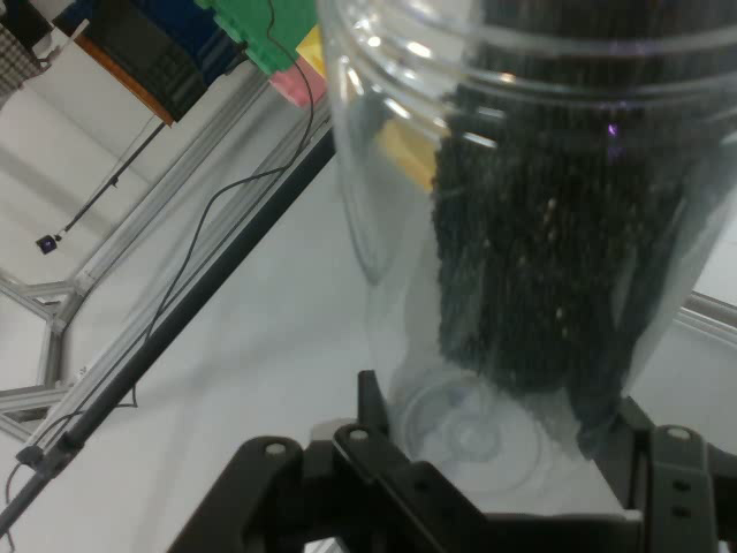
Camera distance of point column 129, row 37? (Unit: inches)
92.4 in
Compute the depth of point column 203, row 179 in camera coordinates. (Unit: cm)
277.1 cm
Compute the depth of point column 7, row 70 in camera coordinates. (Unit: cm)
169.0 cm
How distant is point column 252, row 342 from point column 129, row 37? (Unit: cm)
133.8 cm
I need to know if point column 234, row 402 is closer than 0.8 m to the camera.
no
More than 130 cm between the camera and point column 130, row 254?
yes
